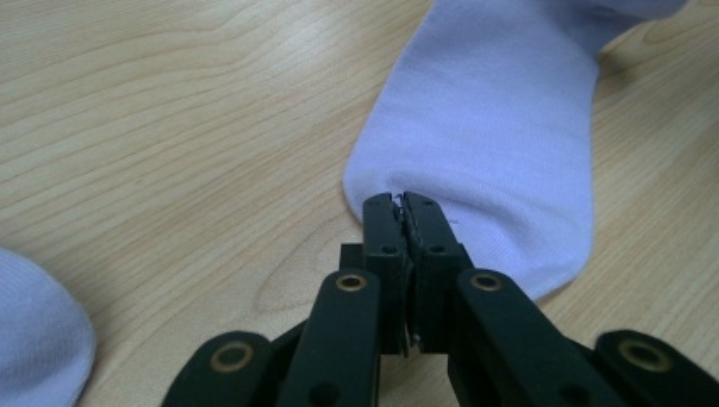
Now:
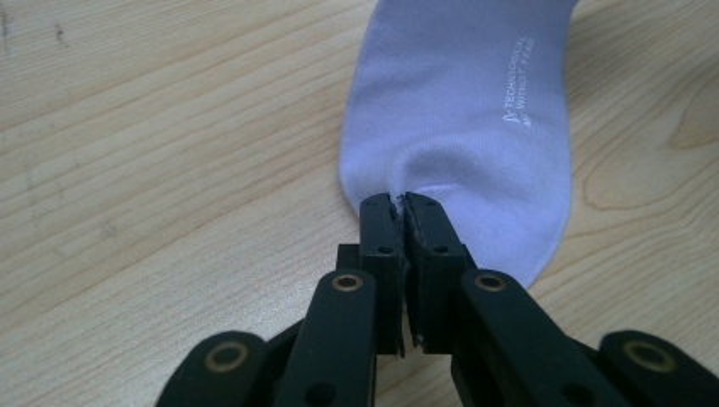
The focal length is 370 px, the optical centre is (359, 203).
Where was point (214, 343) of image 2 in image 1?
on the gripper
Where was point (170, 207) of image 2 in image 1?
out of view
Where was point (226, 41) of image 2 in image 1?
out of view
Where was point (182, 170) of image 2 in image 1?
out of view
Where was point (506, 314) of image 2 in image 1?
on the gripper
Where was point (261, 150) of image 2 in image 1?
out of view
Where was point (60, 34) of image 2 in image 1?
out of view
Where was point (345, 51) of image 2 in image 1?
out of view
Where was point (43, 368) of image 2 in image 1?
out of view
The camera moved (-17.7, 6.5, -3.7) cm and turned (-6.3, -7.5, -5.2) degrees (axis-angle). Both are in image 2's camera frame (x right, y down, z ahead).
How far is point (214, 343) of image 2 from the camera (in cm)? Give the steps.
Same point in image 1: it moves with the camera, so can't triangulate
Depth: about 5.9 cm
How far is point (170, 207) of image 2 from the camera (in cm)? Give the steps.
Same point in image 1: out of view, so can't triangulate
Depth: about 12.5 cm
